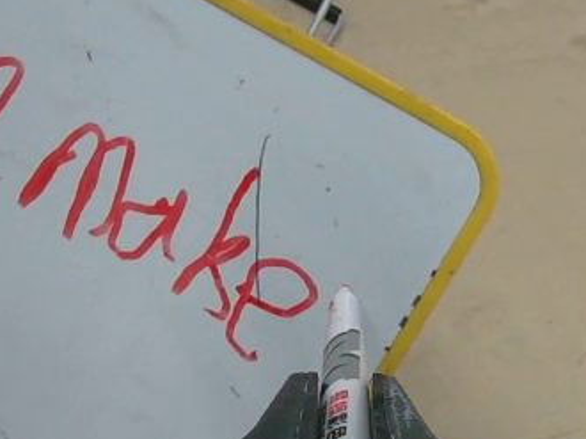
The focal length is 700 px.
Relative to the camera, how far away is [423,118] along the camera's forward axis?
0.21m

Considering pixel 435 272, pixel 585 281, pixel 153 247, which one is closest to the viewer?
pixel 435 272

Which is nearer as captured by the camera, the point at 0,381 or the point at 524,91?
the point at 0,381

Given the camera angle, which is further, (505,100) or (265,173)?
(505,100)

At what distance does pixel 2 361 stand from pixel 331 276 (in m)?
0.13

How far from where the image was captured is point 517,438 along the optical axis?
38.5 cm

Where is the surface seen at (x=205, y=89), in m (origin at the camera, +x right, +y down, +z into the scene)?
(-0.027, -0.040, 0.229)

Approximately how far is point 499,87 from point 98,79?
1.134 feet

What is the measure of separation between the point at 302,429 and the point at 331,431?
13mm

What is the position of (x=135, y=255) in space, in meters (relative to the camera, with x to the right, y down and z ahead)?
(-0.053, 0.012, 0.242)

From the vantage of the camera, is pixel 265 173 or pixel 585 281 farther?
pixel 585 281

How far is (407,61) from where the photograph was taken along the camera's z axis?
0.51 m

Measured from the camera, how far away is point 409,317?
224 millimetres

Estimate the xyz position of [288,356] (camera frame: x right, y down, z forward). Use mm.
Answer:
(-1, 46, 234)

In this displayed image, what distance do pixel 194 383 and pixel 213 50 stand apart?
0.11 meters

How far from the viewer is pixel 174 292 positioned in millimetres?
241

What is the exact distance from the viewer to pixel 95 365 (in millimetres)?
252

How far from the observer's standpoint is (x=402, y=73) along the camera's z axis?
0.50m

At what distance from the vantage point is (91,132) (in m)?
0.24

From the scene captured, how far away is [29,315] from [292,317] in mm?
96

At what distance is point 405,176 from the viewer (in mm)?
219

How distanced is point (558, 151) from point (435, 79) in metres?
0.10

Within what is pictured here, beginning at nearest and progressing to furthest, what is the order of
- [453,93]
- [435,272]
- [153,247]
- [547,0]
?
[435,272] → [153,247] → [453,93] → [547,0]
